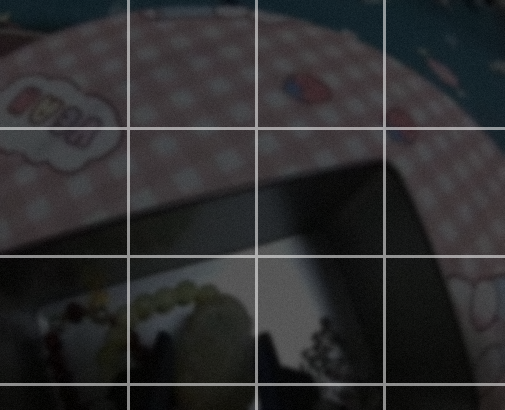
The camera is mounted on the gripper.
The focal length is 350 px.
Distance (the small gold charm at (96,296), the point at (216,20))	7.9 inches.
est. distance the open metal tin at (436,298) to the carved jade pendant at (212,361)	3.1 inches.
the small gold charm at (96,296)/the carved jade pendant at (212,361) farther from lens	The small gold charm.
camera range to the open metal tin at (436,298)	4.0 inches.
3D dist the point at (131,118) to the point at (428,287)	6.4 inches.
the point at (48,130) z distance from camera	6.7 inches.
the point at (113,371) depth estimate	4.9 inches.
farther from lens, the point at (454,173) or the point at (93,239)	The point at (454,173).
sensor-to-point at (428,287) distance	4.1 inches.
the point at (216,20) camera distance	9.0 inches.
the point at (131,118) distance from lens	7.1 inches.
